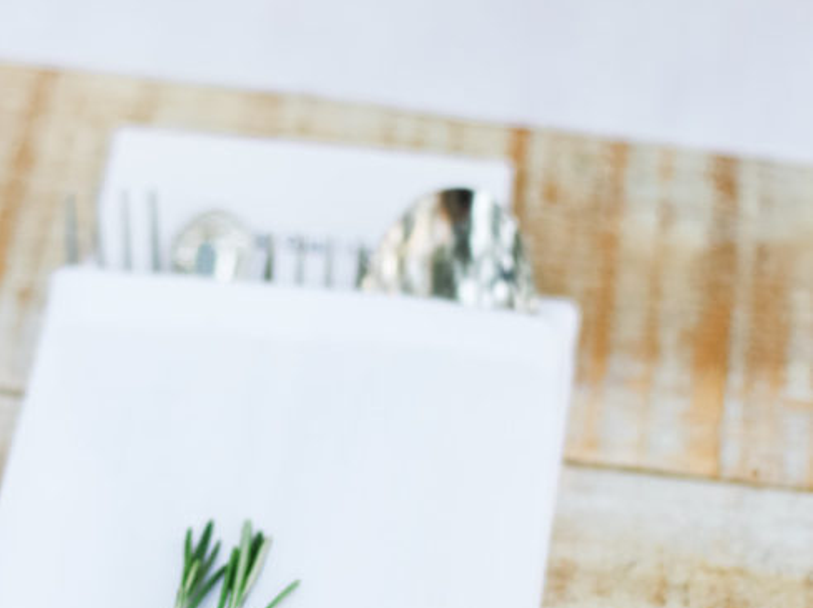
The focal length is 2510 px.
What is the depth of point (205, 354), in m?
0.510
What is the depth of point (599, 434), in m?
0.542
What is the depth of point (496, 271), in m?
0.539
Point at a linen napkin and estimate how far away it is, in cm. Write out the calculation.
Pixel: (268, 190)
Opposite edges: (102, 196), (511, 180)
Size in the image = sqrt((511 - 102)^2 + (196 - 180)^2) = 409 px
Real size: about 9.3 cm
Distance from the camera = focal length * real size / size in the image = 2510 * 9.3 / 409 = 57.1 cm
